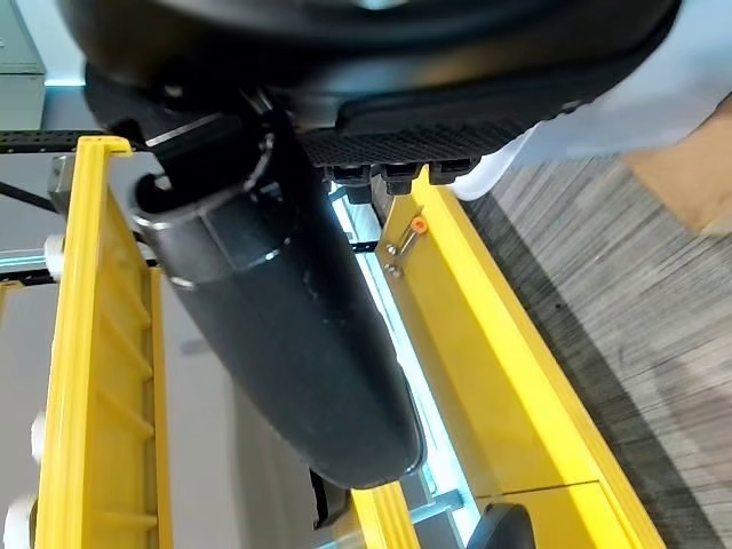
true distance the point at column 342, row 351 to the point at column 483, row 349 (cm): 85.0
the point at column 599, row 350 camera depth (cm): 80.3
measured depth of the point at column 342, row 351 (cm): 6.3
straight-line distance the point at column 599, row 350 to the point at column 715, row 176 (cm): 48.9
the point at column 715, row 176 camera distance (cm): 42.5
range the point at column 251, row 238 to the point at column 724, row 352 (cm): 85.0
